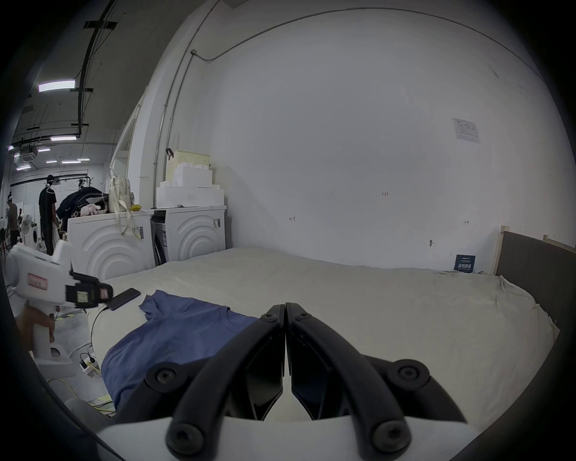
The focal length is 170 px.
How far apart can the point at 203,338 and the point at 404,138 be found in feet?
4.593

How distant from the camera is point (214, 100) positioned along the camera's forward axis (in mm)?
1544

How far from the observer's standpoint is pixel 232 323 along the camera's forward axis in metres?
0.438

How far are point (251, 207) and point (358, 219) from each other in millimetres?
866

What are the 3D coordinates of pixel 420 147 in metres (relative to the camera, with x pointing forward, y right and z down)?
(0.788, 0.842, -0.534)

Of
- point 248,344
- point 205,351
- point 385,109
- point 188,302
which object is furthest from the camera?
point 385,109

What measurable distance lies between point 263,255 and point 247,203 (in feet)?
1.771

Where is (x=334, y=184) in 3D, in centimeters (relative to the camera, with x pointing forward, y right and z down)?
(109.5, 30.7, -31.3)

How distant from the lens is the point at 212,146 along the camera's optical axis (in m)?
1.602

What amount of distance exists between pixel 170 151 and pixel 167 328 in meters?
1.445

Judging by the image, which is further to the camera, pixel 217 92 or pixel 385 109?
pixel 217 92

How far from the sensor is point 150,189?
1425 mm

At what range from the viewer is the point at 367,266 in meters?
1.013

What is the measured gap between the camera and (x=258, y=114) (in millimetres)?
1292

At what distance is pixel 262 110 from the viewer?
1269mm

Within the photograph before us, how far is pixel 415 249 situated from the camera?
89.0cm

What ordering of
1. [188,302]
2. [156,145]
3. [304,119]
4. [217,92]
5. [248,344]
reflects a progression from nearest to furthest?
[248,344]
[188,302]
[304,119]
[156,145]
[217,92]

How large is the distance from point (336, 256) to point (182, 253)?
1082mm

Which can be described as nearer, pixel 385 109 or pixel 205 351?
pixel 205 351

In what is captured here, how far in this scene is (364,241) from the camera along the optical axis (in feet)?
3.423

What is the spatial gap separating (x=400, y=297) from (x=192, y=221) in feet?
4.370

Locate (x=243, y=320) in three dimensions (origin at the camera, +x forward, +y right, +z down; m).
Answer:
(0.455, -0.134, 0.268)
